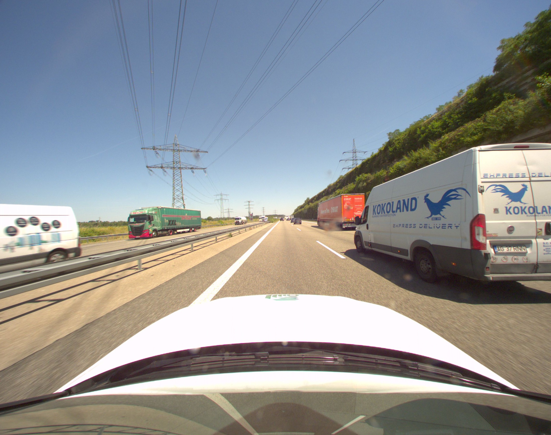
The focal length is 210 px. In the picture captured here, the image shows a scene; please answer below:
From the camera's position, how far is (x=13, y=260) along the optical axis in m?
6.55

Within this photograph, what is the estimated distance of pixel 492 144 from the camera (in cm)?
338

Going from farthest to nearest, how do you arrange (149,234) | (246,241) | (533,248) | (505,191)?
(149,234) → (246,241) → (505,191) → (533,248)

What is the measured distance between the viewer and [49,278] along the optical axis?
149 inches

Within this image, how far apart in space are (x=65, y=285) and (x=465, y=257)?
30.0 ft

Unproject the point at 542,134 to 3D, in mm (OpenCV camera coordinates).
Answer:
(3450, -1063, 2704)

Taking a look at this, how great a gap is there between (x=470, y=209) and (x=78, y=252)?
42.5 feet

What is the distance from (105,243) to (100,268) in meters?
6.93

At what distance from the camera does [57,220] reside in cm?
803

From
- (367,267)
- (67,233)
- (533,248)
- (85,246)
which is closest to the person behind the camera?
(533,248)

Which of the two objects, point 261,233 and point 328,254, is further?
point 261,233

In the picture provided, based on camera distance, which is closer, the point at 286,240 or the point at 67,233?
the point at 67,233

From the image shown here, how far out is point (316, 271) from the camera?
5.69m

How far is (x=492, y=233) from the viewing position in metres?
3.18

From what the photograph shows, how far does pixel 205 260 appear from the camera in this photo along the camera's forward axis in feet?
25.2

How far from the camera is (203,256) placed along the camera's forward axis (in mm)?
8724

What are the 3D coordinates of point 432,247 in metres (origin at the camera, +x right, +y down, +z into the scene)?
(3.31, 0.67, 4.47)

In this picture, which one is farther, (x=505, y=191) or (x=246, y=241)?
(x=246, y=241)

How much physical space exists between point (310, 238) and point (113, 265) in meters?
11.7

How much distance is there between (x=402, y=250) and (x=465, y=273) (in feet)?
6.18

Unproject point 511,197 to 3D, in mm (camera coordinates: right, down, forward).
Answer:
(3318, -262, 2941)

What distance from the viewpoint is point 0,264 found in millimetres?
6297

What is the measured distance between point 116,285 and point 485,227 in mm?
7580
